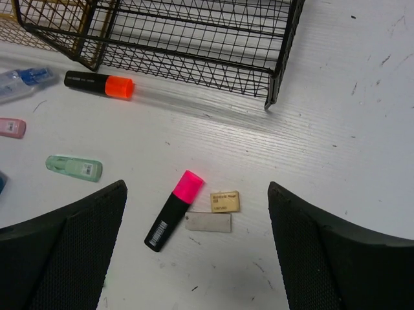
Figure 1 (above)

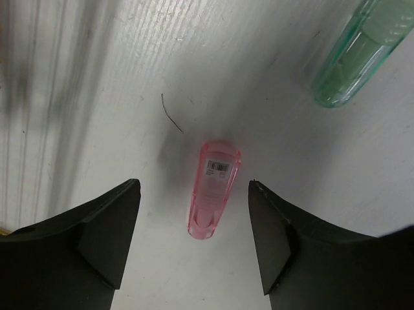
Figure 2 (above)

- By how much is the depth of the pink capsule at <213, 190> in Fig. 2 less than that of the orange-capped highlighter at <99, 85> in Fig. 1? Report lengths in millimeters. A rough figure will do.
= 170
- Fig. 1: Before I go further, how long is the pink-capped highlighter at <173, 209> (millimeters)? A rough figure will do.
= 106
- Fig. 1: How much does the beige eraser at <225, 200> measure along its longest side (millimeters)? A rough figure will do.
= 34
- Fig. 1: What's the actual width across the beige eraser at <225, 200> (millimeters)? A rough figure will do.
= 23
